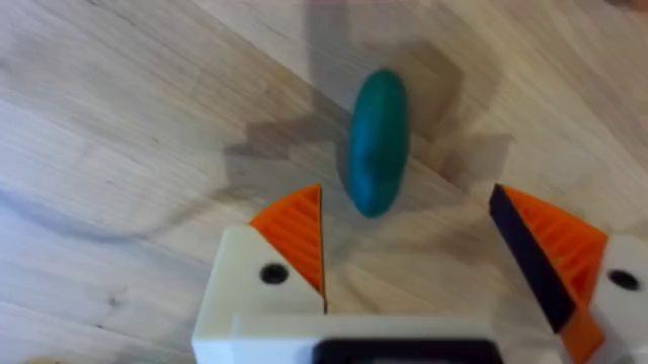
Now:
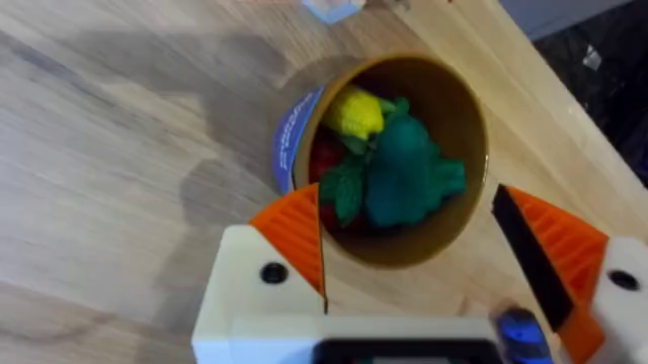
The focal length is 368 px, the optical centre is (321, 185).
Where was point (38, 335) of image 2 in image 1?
[238, 95]
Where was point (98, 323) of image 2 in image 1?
[302, 96]
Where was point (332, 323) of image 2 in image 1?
on the gripper
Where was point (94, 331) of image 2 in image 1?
[296, 105]
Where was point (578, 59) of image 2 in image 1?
out of view
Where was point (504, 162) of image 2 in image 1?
out of view
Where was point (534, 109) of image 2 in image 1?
out of view
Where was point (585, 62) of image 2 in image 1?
out of view
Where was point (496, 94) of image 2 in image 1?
out of view
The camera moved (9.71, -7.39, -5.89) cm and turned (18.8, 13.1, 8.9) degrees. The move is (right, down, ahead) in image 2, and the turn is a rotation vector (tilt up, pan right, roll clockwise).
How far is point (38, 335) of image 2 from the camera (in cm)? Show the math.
Match in image 1: (238, 95)
Lens distortion: small
With the camera's turn undone = (238, 95) rotated by (-18.8, -13.1, -8.9) degrees = (141, 237)
Disparity in x = 141 − 38 = 103 px
Pixels from centre = 141 − 321 = -180 px
Depth = (focal length × move right − pixels from centre × move ahead) ÷ disparity = (368 × 9.71 − (-180) × (-5.89)) ÷ 103 = (3573.28 − 1060.2) ÷ 103 = 2513.08 ÷ 103 = 24.4 cm
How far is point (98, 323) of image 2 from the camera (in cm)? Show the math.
Match in image 1: (302, 96)
Lens distortion: small
With the camera's turn undone = (302, 96) rotated by (-18.8, -13.1, -8.9) degrees = (212, 228)
Disparity in x = 212 − 98 = 114 px
Pixels from centre = 212 − 321 = -109 px
Depth = (focal length × move right − pixels from centre × move ahead) ÷ disparity = (368 × 9.71 − (-109) × (-5.89)) ÷ 114 = (3573.28 − 642.01) ÷ 114 = 2931.27 ÷ 114 = 25.7 cm
